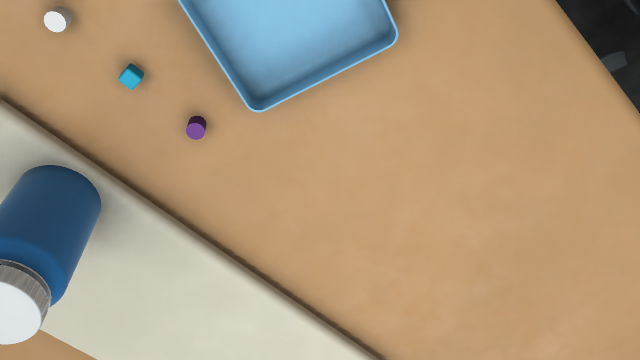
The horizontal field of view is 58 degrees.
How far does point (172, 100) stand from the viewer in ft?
1.436

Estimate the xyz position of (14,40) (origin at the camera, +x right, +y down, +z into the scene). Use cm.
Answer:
(-21.6, -9.8, 40.6)

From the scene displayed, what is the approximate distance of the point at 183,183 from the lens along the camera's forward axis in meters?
0.477

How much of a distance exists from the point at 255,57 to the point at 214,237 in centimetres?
17.2

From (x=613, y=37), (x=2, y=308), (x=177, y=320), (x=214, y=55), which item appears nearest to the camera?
(x=2, y=308)

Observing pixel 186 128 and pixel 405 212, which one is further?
pixel 405 212

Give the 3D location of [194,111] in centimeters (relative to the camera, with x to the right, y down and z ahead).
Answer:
(-9.7, -5.3, 44.3)

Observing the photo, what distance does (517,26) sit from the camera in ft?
1.388

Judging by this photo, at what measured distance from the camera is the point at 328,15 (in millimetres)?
408

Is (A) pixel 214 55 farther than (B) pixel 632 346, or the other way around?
(B) pixel 632 346

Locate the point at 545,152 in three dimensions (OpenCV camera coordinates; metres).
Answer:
(0.189, -0.023, 0.482)

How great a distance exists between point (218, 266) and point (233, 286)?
0.086ft

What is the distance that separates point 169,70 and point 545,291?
0.410m

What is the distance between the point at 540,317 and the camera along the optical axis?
0.588 m

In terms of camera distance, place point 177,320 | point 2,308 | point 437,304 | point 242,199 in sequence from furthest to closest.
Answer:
point 437,304 > point 177,320 > point 242,199 > point 2,308

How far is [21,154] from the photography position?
1.424ft

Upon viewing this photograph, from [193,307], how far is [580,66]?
38.6 centimetres

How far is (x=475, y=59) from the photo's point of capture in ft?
1.426

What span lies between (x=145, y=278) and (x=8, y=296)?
16.3 cm

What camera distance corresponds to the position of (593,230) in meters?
0.531

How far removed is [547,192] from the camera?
505mm

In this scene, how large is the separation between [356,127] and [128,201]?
193mm

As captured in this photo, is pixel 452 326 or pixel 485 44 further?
pixel 452 326
